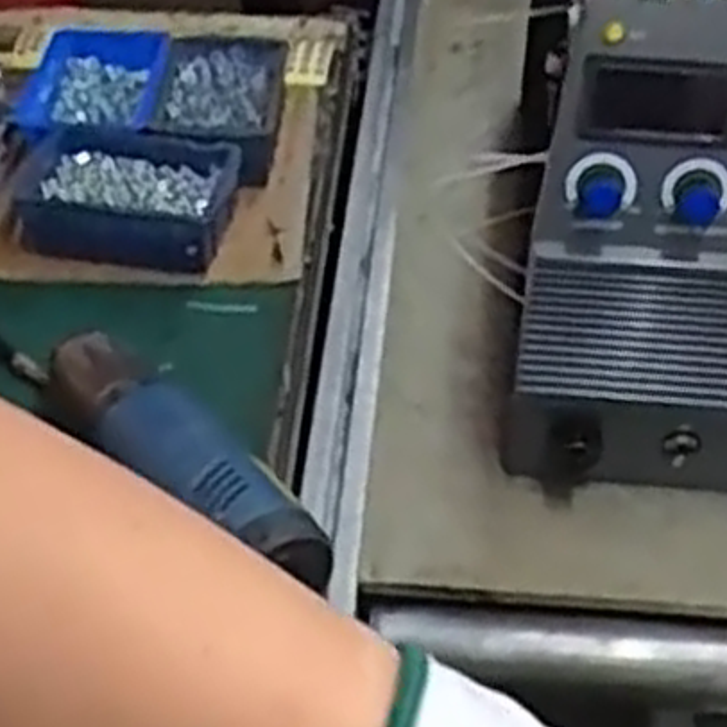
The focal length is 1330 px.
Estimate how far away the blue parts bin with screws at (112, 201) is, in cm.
94.7
